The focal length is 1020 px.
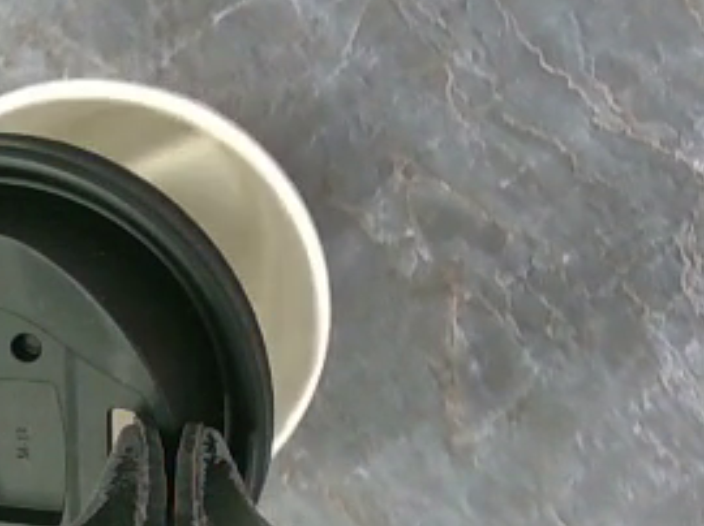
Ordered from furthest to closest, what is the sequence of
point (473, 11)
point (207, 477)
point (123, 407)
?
point (473, 11), point (123, 407), point (207, 477)

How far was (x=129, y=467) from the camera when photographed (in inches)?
4.73

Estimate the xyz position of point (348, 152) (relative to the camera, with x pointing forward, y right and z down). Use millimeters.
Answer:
(278, -2, -29)

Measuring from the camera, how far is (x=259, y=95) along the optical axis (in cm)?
27.2

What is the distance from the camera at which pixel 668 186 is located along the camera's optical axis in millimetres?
291

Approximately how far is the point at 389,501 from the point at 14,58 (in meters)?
0.166

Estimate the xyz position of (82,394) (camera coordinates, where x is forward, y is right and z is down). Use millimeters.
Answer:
(142, -39, 19)

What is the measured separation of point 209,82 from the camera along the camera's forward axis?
269mm

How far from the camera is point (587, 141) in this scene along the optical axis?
28.6 centimetres

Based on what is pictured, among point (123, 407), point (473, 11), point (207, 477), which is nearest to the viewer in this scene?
point (207, 477)

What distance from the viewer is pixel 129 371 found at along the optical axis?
140 mm

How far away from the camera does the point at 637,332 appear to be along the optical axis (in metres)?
0.301

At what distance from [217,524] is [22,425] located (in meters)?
0.058

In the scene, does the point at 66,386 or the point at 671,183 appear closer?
the point at 66,386

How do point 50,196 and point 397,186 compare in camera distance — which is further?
point 397,186

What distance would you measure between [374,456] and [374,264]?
0.192 ft

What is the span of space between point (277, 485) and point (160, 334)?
0.167 m

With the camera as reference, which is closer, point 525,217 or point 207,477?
point 207,477

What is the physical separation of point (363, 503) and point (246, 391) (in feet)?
0.525

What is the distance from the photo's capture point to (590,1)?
27.6cm

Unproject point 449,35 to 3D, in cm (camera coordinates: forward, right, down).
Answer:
(27.4, 2.4, -5.9)

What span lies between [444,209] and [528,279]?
0.031 m

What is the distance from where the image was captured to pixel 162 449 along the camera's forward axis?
0.450ft
